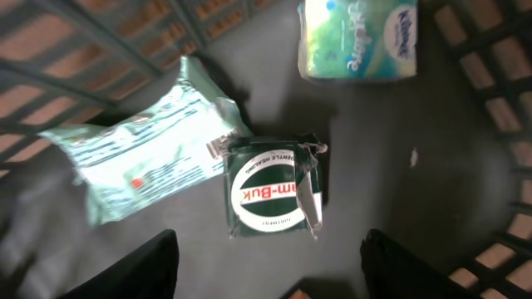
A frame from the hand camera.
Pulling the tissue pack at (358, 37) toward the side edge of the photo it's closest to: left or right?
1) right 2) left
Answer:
1) right
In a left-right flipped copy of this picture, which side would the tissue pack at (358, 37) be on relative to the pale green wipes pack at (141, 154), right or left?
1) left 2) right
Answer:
1) left
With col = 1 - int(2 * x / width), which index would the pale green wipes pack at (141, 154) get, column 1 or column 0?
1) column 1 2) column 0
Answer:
1) column 1
